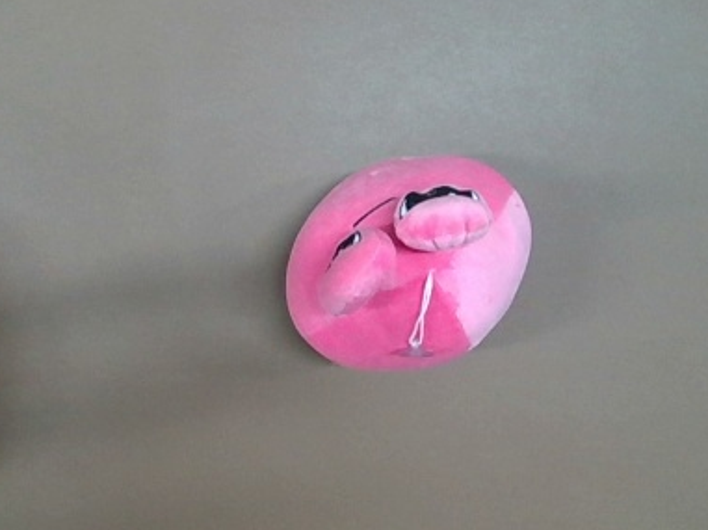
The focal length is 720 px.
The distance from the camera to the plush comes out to 45.5 cm.
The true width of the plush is 17.0 cm.
